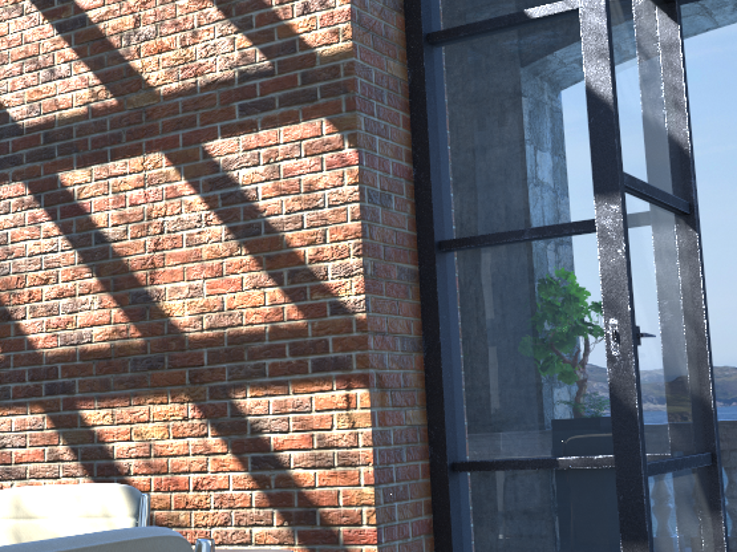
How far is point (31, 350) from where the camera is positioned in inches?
195

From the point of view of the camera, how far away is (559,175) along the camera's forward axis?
4.28 meters

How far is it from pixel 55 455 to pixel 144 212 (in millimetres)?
1056

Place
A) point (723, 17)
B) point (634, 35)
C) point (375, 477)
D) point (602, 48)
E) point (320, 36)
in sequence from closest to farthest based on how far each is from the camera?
point (602, 48) < point (634, 35) < point (375, 477) < point (320, 36) < point (723, 17)

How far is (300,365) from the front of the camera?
4.23 metres

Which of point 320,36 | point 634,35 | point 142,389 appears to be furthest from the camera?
point 142,389

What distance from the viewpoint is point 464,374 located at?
14.5 feet

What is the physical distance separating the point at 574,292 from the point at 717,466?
80cm

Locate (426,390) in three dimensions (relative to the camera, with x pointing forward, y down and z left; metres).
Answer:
(4.40, 0.43, -0.22)

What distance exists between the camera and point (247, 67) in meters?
4.47

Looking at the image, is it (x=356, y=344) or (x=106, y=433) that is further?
(x=106, y=433)

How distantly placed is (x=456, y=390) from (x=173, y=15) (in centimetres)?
185

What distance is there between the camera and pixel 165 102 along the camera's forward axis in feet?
15.3

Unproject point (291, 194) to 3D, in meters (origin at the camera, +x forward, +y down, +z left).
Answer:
(4.31, -0.30, 0.28)

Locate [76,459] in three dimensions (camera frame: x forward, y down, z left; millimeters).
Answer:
(4758, 733, 1163)

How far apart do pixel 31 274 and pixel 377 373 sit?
1713 millimetres

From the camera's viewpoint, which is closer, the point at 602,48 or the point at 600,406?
the point at 602,48

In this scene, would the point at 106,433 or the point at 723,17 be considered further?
the point at 723,17

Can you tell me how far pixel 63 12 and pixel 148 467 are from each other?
6.42 feet

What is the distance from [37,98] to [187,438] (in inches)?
65.0

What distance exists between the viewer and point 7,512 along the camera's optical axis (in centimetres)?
290

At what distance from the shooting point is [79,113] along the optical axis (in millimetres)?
4917

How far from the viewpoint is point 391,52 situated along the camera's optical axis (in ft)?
14.7
